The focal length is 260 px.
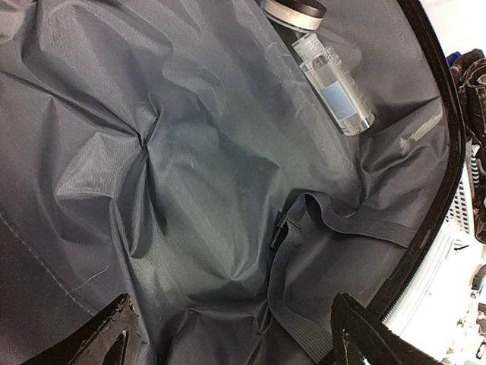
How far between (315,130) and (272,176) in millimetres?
60

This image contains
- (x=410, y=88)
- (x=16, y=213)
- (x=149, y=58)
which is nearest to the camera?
(x=16, y=213)

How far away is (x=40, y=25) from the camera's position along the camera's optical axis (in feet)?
0.41

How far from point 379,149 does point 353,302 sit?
24.4 cm

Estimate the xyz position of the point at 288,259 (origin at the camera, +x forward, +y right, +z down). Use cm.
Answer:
(22.0, 4.7, 7.3)

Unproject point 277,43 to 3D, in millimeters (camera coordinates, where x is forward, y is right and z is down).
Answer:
(209, 37, -120)

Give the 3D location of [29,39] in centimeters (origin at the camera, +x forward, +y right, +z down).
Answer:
(12.8, -15.2, -10.1)

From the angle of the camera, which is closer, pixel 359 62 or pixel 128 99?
pixel 128 99

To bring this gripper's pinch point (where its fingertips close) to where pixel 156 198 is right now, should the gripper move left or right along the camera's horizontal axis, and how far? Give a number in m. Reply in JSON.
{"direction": "left", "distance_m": 0.055}

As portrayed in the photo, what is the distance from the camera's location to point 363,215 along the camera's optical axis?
235 mm

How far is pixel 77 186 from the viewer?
143mm

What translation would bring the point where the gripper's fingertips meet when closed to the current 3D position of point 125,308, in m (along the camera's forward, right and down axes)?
(-0.011, -0.042, -0.003)

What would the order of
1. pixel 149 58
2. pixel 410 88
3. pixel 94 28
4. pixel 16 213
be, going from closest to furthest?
pixel 16 213 → pixel 94 28 → pixel 149 58 → pixel 410 88

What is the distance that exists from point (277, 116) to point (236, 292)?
15.8 centimetres

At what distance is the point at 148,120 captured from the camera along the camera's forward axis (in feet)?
0.53

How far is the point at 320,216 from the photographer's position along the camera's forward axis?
0.778ft

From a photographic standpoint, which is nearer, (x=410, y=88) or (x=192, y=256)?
(x=192, y=256)

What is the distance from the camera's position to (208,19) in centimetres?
19.4

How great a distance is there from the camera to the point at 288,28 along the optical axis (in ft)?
0.69

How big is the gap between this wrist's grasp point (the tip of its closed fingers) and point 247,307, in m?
0.13

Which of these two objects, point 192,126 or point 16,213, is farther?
point 192,126

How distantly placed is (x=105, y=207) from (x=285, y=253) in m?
0.15

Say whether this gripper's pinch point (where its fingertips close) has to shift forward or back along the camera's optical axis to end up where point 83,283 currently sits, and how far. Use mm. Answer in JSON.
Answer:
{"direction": "forward", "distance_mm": 37}

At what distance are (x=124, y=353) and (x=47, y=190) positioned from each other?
111mm

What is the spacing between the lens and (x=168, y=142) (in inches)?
6.55

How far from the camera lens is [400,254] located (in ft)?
0.58

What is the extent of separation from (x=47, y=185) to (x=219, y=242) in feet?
0.42
